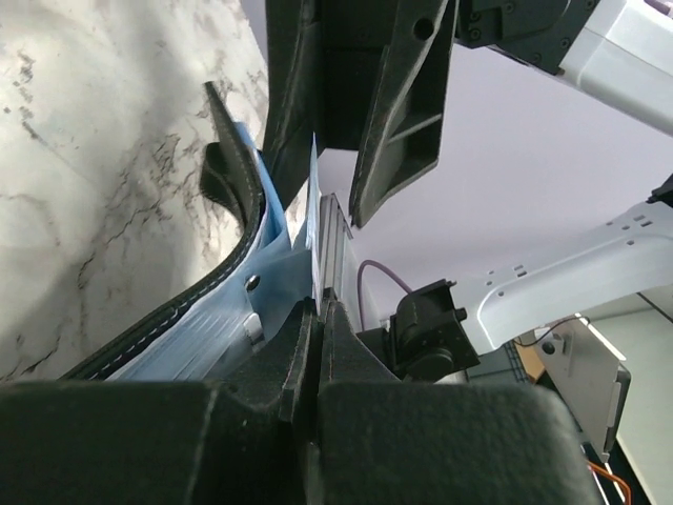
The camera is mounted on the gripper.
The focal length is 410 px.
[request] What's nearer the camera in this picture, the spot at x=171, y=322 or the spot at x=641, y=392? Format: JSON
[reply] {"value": "spot at x=171, y=322"}
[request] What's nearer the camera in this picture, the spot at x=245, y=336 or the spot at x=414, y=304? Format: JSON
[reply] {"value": "spot at x=245, y=336"}
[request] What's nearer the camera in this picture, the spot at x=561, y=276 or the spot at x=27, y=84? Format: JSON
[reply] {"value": "spot at x=27, y=84"}
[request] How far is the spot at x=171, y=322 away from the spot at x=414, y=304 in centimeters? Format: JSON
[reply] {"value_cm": 33.0}
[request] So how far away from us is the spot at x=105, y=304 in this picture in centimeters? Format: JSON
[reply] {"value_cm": 17.3}
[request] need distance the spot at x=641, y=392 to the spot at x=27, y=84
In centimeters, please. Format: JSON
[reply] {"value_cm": 288.4}
